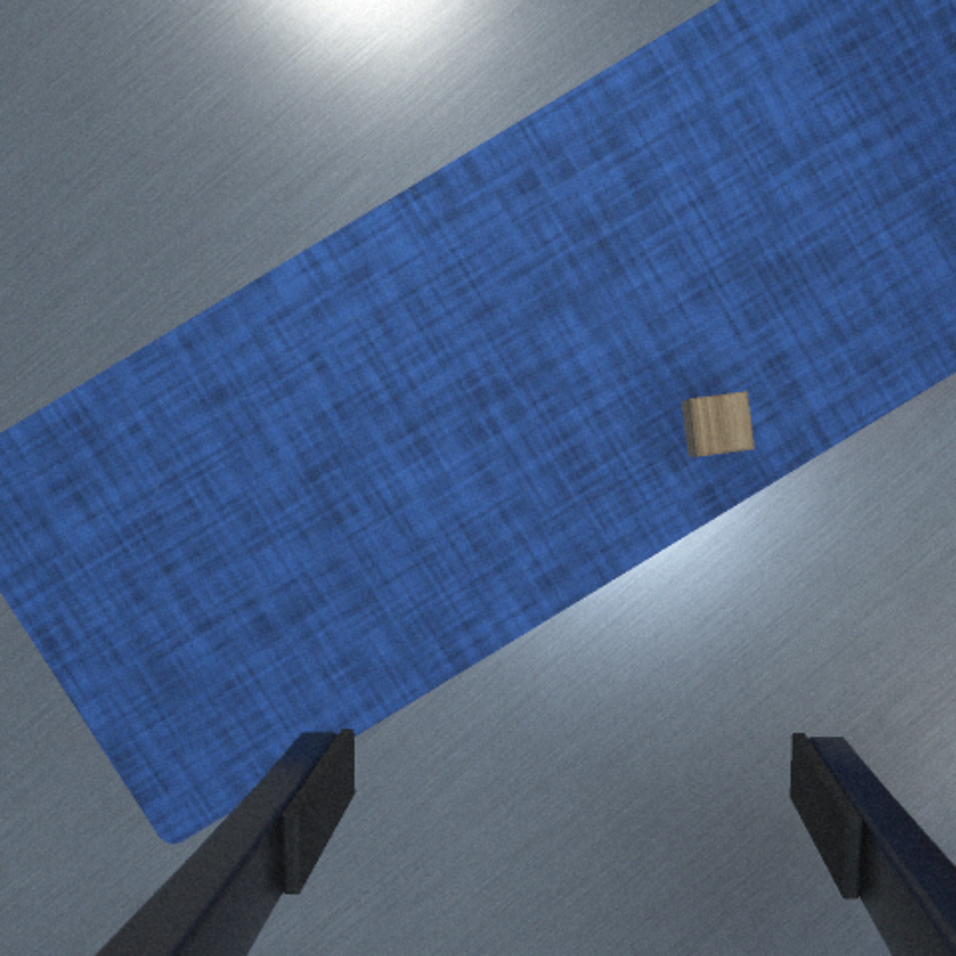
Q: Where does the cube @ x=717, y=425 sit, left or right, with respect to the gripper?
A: right
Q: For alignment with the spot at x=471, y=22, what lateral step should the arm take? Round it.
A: left by 2 inches
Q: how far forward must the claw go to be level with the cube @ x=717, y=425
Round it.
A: 11 inches
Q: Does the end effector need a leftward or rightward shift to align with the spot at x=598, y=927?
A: right
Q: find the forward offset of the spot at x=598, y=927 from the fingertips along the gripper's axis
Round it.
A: 12 inches
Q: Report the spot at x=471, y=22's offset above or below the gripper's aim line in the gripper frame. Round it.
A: up by 10 inches
